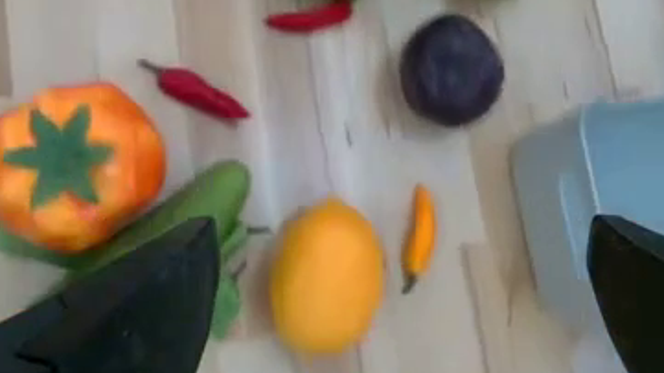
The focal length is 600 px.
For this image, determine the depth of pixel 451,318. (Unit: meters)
0.368
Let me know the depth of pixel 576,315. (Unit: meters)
0.355
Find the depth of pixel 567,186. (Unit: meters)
0.337
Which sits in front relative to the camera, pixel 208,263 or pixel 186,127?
pixel 208,263
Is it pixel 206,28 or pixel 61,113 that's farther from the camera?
pixel 206,28
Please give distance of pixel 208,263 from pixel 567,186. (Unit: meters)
0.281
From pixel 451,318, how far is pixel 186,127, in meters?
0.194
